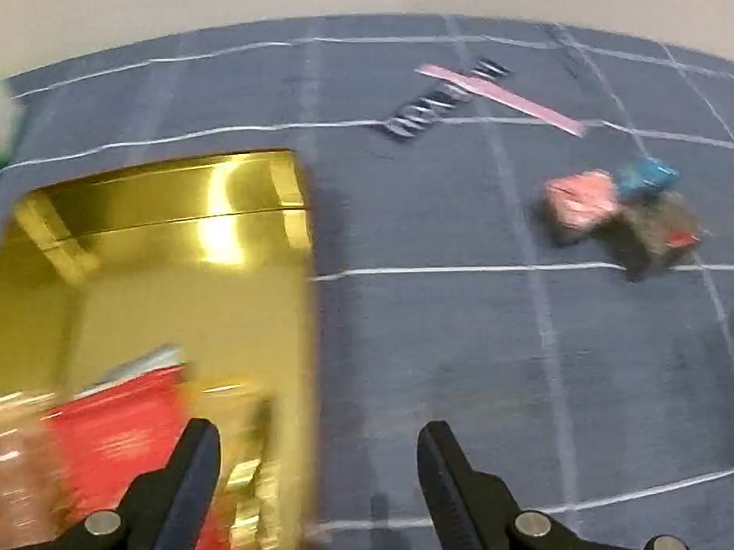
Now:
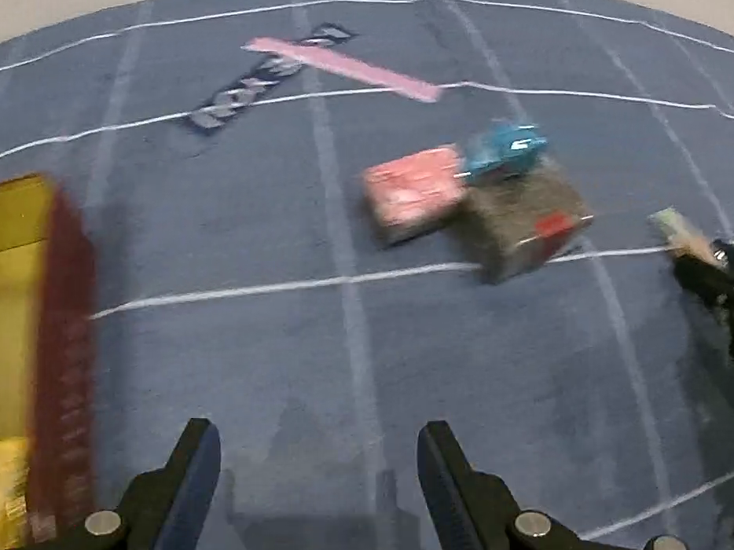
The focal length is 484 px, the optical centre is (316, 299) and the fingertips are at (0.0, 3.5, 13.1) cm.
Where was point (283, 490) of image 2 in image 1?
[487, 431]
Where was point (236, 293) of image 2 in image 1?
[443, 270]
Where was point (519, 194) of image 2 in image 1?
[654, 213]
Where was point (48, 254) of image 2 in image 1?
[308, 219]
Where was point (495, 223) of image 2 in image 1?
[641, 233]
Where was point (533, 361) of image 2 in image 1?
[665, 342]
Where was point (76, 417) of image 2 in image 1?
[325, 360]
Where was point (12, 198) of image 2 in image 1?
[249, 167]
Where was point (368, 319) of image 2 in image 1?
[548, 300]
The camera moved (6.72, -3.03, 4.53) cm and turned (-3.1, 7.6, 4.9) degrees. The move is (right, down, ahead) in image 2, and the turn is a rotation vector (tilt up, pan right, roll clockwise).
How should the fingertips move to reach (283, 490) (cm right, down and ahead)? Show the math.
Same point in image 1: (487, 431)
Lens distortion: too large to triangulate
Depth ≈ 17.0 cm
Right of the camera ≈ -1.2 cm
Down from the camera ≈ 7.1 cm
From the fingertips = (right, down, depth) − fingertips = (-1.2, 7.1, 17.0) − (0.0, 3.5, 13.1) = (-1.2, 3.6, 3.9) cm
If I closed now, would that point be between the fingertips? no
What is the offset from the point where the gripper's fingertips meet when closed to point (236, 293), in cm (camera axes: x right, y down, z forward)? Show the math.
Same point in image 1: (443, 270)
Lens distortion: small
Corrected for the turn = (443, 270) rotated by (3.1, -7.6, -4.9) degrees = (373, 237)
Disparity in x = 373 − 236 = 137 px
Pixels from centre = 373 − 316 = 57 px
Depth = (focal length × move right − pixels from centre × move ahead) ÷ disparity = (484 × 6.72 − 57 × 4.53) ÷ 137 = (3252.48 − 258.21) ÷ 137 = 2994.27 ÷ 137 = 21.9 cm
Right of the camera = (x − centre x) × depth ÷ focal length = (236 − 316) × 21.9 ÷ 484 = -3.6 cm
Down from the camera = (y − centre y) × depth ÷ focal length = (293 − 299) × 21.9 ÷ 484 = -0.3 cm
From the fingertips = (right, down, depth) − fingertips = (-3.6, -0.3, 21.9) − (0.0, 3.5, 13.1) = (-3.6, -3.8, 8.8) cm
If I closed now, would that point be between the fingertips? no
